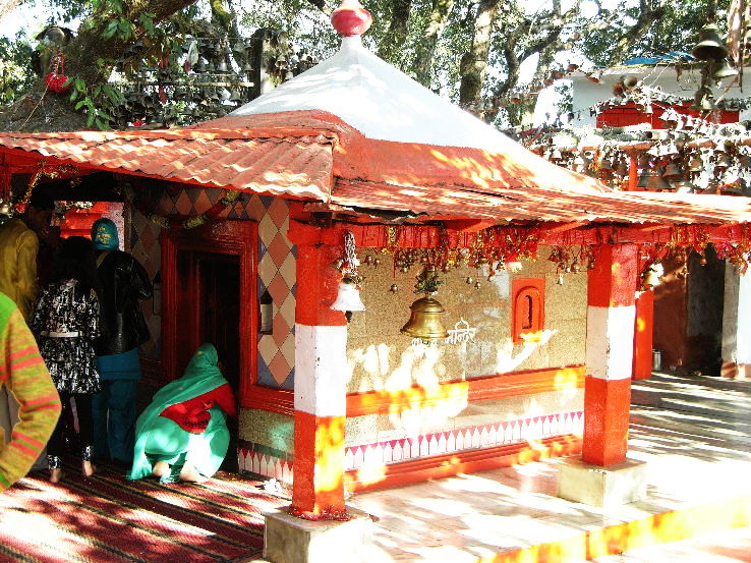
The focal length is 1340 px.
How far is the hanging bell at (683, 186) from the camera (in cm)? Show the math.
Endpoints: (672, 190), (694, 190)
Physical span ≈ 21.0 cm
Span in the image = 694 - 672 = 22 px
Distance = focal length * physical span / span in the image = 1340 * 21.0 / 22 = 1279.1 cm
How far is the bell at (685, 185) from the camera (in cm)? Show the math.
Endpoints: (672, 190), (694, 190)
Physical span ≈ 21.0 cm
Span in the image = 694 - 672 = 22 px
Distance = focal length * physical span / span in the image = 1340 * 21.0 / 22 = 1279.1 cm
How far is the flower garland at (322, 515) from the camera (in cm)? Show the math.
Endpoints: (286, 511), (351, 515)
Physical span ≈ 32.9 cm
Span in the image = sqrt((351 - 286)^2 + (515 - 511)^2) = 65 px
Distance = focal length * physical span / span in the image = 1340 * 32.9 / 65 = 678.2 cm
